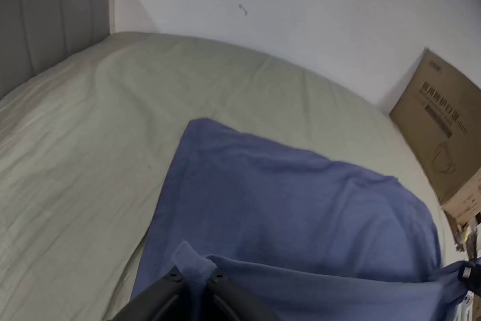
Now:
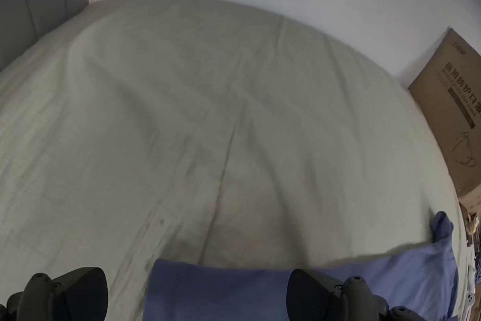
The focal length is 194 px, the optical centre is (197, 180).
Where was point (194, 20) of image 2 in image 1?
[192, 56]
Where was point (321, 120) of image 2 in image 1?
[276, 124]
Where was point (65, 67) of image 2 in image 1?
[93, 80]
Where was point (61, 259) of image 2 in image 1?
[78, 186]
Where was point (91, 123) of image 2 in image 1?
[112, 115]
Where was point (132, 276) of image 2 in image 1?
[126, 196]
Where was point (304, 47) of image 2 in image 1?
[278, 78]
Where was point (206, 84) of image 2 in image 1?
[192, 99]
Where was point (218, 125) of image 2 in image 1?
[196, 122]
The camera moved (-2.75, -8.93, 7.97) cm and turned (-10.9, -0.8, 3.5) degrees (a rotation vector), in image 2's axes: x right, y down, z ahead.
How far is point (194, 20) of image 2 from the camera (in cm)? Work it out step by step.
In image 1: (192, 56)
Lens distortion: too large to triangulate
Estimated depth ≈ 33.6 cm
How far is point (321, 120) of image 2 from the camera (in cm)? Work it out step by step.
In image 1: (276, 124)
Lens distortion: too large to triangulate
Estimated depth ≈ 22.2 cm
